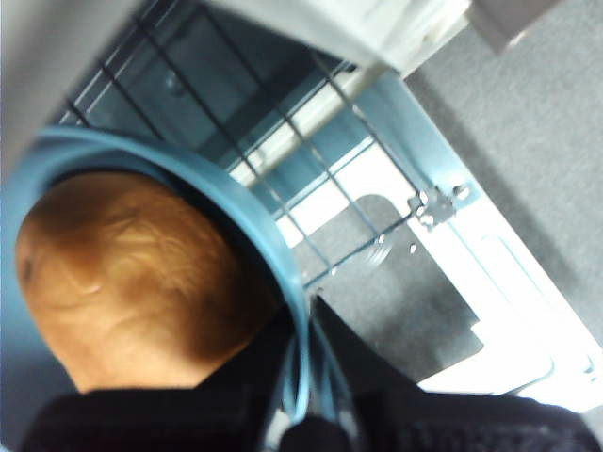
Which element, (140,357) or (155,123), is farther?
(155,123)

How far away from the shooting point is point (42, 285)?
10.6 cm

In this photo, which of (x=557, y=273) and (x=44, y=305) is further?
(x=557, y=273)

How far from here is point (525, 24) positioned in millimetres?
113

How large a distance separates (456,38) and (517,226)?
0.097 m

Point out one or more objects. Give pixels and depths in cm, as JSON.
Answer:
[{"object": "bowl", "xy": [284, 273], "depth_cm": 10.6}, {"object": "potato", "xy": [133, 273], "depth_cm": 10.7}]

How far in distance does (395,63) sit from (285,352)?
0.300 feet

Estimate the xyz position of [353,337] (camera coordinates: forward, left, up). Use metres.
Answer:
(0.103, -0.011, -0.027)

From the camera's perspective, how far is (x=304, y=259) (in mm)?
253

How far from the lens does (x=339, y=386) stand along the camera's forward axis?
8.4 cm

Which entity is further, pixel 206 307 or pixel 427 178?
pixel 427 178

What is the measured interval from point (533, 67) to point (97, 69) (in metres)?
0.223

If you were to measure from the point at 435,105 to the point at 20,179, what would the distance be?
7.00 inches

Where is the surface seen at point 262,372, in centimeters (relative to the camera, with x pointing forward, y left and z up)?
(8.5, 0.9, -3.0)

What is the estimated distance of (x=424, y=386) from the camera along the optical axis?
0.208 meters

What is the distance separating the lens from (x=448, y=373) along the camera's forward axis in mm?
202

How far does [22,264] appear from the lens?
0.111 m

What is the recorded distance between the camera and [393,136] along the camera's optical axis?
179 mm
